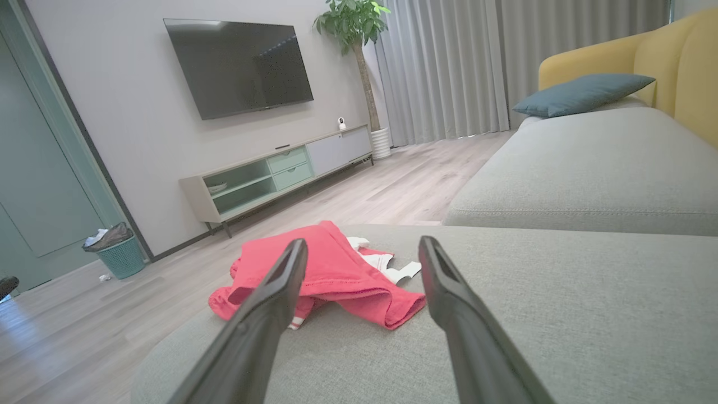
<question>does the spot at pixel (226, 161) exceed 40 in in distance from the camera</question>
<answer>Yes.</answer>
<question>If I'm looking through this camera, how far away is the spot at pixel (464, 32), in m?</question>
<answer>Around 3.185 m.</answer>
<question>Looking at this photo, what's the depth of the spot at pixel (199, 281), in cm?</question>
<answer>Around 152.1 cm.</answer>
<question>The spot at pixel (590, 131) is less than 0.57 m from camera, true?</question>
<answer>No.</answer>
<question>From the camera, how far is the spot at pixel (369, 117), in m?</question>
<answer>Around 3.605 m.</answer>
